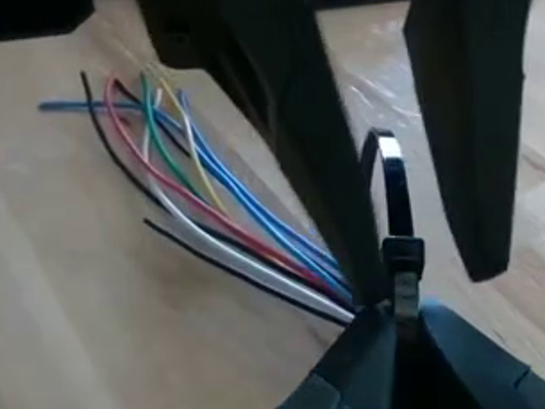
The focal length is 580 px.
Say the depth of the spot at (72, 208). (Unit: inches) 8.9 inches
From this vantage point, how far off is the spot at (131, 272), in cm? 20.5 centimeters
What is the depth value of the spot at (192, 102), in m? 0.280 meters
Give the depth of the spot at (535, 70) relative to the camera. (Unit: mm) 333 millimeters
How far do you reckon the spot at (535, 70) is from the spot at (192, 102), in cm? 20.4 centimeters
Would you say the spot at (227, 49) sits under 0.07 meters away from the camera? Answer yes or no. no
